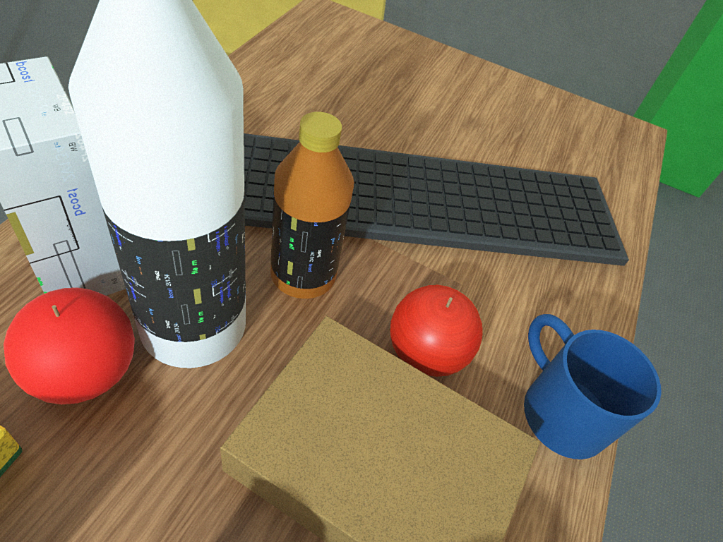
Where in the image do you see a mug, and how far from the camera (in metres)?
(599, 378), 0.476 metres

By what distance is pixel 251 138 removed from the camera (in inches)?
24.12

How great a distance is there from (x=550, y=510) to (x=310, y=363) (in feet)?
0.701

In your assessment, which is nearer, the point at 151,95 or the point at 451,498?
the point at 151,95

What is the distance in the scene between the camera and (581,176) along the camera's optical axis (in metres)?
0.666

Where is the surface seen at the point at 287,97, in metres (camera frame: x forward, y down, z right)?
(0.700, -0.219, -0.094)

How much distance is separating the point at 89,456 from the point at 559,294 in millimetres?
440

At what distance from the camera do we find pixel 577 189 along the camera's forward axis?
0.645 metres

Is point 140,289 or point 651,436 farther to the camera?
point 651,436

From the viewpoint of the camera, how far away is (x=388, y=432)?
39.3 cm

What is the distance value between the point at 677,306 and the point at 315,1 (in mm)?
1264

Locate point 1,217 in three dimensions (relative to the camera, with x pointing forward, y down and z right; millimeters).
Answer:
(1371, -133, -887)

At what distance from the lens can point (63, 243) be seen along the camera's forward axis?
16.30 inches

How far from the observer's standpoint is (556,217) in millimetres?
609

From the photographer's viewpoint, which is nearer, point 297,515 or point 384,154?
point 297,515

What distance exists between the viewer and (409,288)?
0.536 m

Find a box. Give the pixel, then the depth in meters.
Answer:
(51, 183), 0.372 meters

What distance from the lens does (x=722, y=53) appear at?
1.553 metres

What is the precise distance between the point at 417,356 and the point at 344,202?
13.4cm
